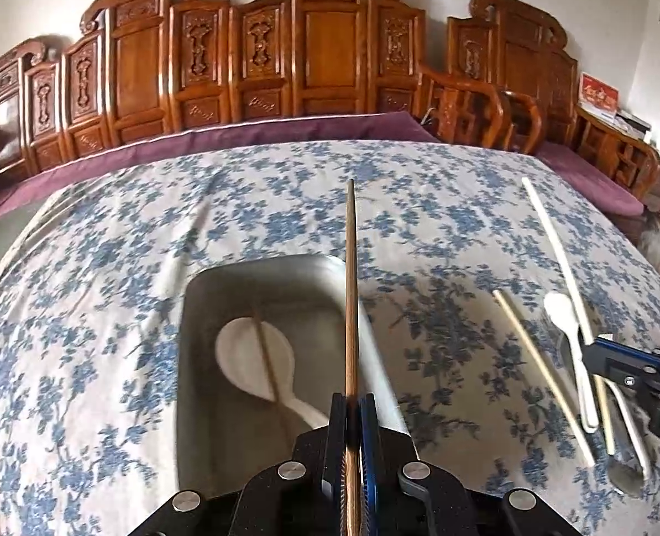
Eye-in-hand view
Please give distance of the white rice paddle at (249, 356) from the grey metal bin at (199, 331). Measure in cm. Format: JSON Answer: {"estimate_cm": 4.2}
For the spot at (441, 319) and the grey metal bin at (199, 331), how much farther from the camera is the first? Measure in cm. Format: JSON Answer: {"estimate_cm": 5.8}
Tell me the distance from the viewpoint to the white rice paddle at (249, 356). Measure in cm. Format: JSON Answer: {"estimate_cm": 21.8}
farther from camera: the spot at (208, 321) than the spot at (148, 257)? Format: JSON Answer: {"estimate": false}
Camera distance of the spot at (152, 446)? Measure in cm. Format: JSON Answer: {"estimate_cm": 19.0}
